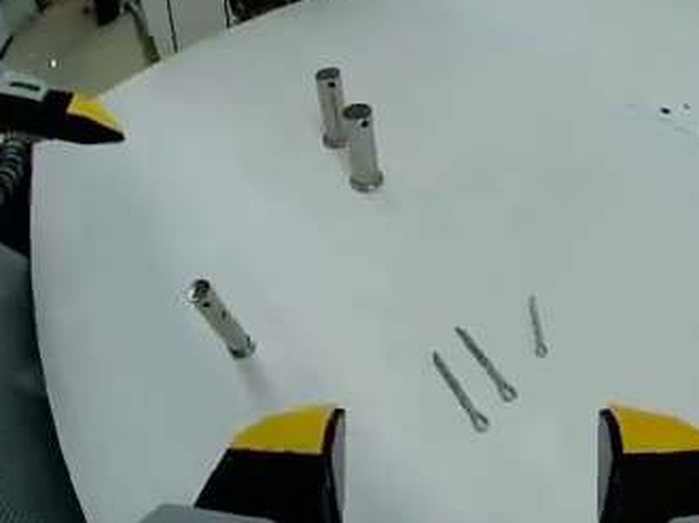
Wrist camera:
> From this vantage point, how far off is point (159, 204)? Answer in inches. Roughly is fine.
14 inches
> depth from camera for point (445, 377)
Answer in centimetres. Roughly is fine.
24 centimetres
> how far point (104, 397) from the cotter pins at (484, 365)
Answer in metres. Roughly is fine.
0.24 metres
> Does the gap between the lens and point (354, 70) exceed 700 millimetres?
nope
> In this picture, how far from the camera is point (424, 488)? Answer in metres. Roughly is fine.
0.21 metres
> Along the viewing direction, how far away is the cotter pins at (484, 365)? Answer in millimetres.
237 millimetres
